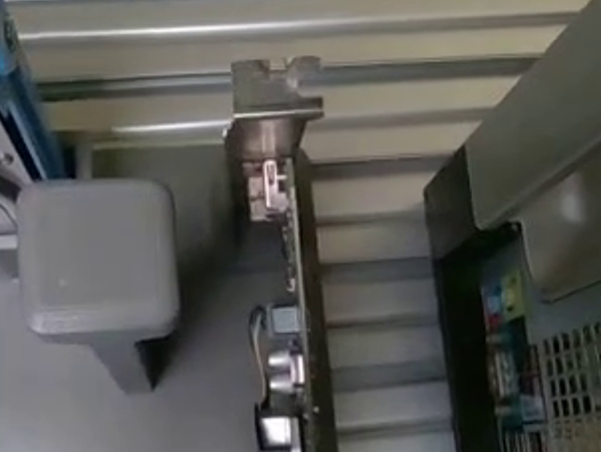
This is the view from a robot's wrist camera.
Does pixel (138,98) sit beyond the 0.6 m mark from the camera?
No.
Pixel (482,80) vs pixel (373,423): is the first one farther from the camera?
Yes.
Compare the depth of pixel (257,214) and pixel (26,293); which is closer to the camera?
Of pixel (257,214) and pixel (26,293), the camera is closer to pixel (26,293).
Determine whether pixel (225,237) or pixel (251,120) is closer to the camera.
Looking at pixel (225,237) and pixel (251,120), what sits nearer the lens is pixel (251,120).
